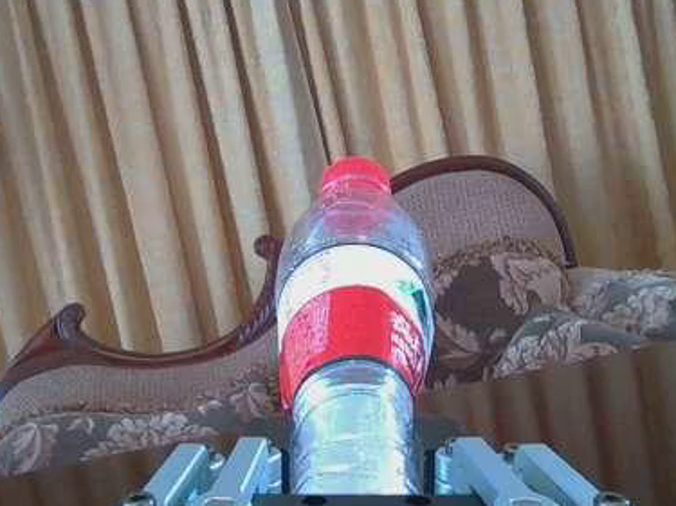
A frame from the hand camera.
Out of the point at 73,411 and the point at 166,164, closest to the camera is the point at 73,411.
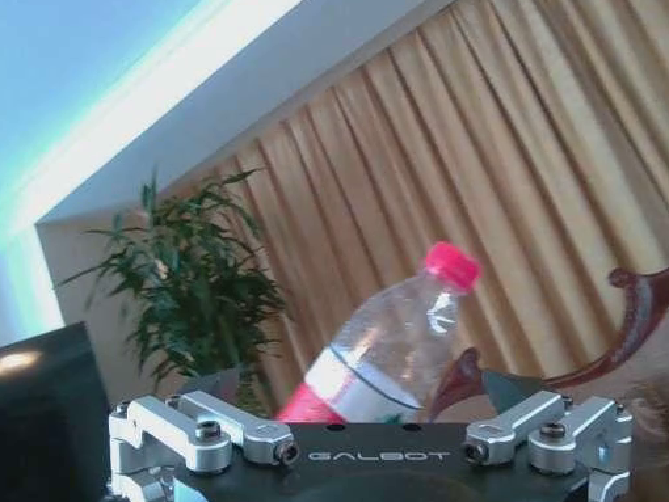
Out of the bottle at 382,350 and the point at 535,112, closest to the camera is the bottle at 382,350.
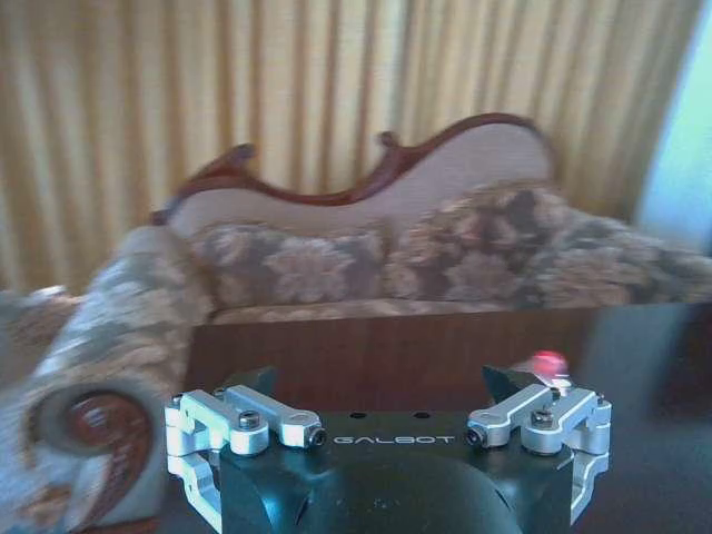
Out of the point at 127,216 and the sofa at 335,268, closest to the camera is the sofa at 335,268.
